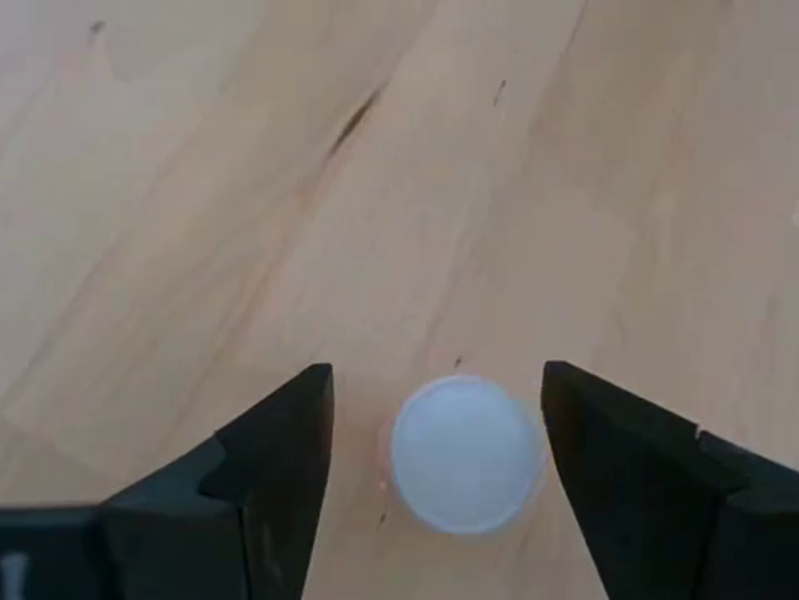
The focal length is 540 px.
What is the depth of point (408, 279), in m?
0.162
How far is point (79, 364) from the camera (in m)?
0.148
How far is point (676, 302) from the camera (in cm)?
16.8
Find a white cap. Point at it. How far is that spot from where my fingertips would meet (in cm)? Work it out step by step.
Where the fingertips would meet: at (453, 390), depth ≈ 10.9 cm
White cap: at (468, 442), depth ≈ 9.1 cm
Forward = object depth − fingertip depth = 9.1 − 10.9 = -1.8 cm
Right of the fingertips ≈ 0.1 cm
Down from the fingertips ≈ 0.6 cm
Distance = √(forward² + right² + down²) = √((-1.8)² + 0.1² + 0.6²) = 1.9 cm
